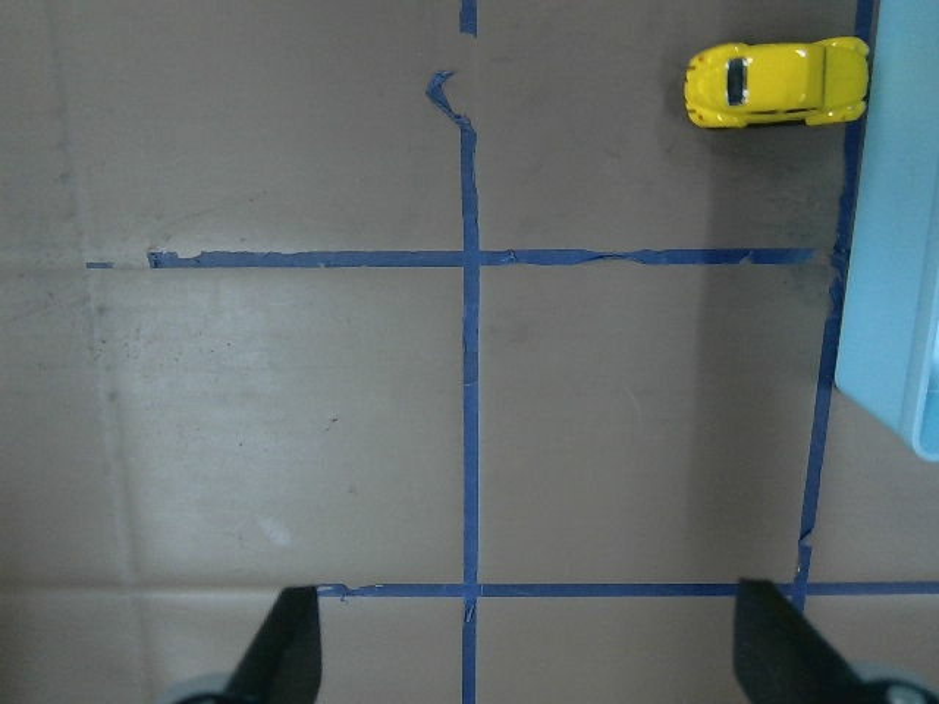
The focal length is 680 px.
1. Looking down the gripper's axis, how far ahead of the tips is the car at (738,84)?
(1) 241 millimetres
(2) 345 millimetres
(1)
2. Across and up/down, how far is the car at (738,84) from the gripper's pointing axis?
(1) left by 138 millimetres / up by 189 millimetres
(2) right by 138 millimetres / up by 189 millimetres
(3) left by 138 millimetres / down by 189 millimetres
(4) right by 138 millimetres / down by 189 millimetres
(2)
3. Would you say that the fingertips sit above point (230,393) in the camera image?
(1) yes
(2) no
(2)
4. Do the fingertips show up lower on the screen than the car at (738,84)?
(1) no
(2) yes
(2)
